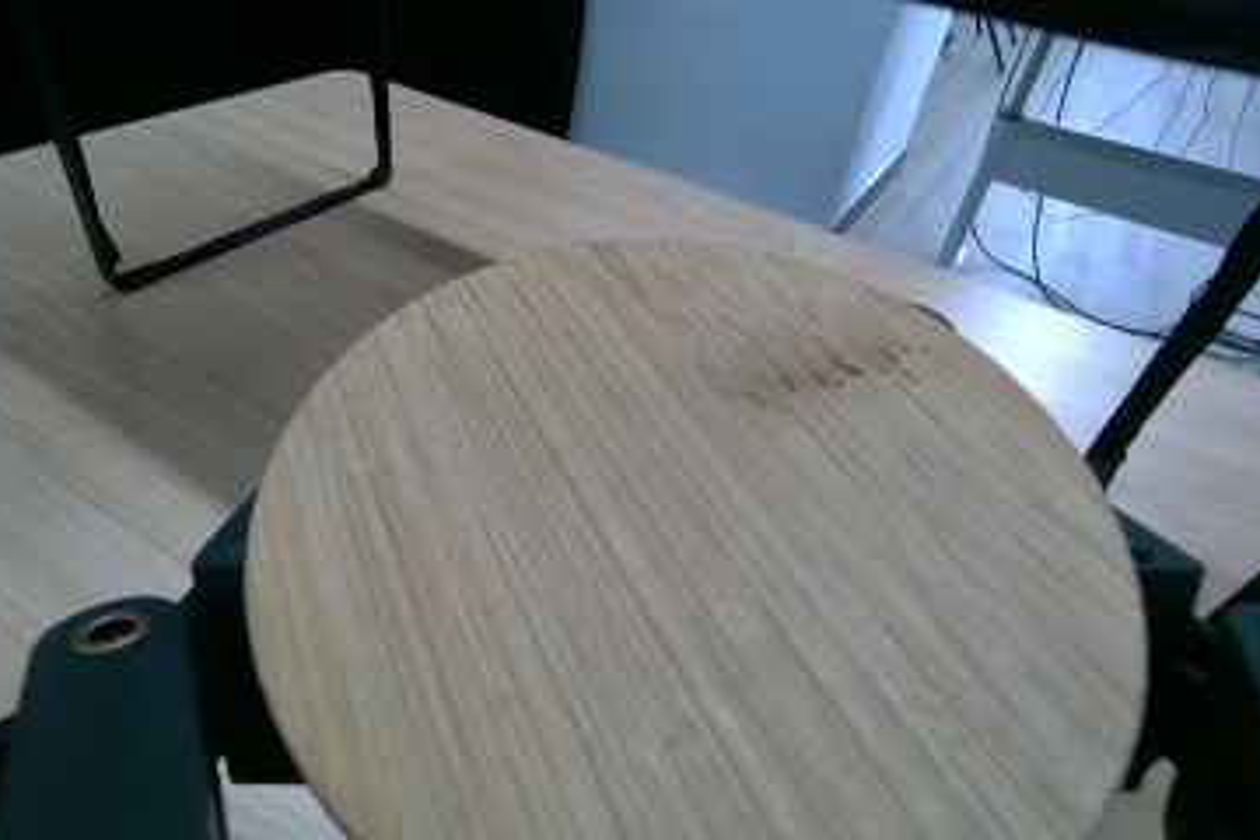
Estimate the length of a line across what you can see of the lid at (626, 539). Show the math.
Physical size: about 8.0 cm
Edges: (250, 539), (1121, 539)
Apparent size = 1121 - 250 = 871 px
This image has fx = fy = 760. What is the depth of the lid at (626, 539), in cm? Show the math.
Depth = focal length * physical size / apparent size = 760 * 8.0 / 871 = 7.0 cm
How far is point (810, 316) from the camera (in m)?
0.088
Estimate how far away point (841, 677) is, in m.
0.060
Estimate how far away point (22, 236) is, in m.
0.425
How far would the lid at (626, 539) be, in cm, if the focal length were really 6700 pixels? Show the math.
Depth = focal length * physical size / apparent size = 6700 * 8.0 / 871 = 61.5 cm
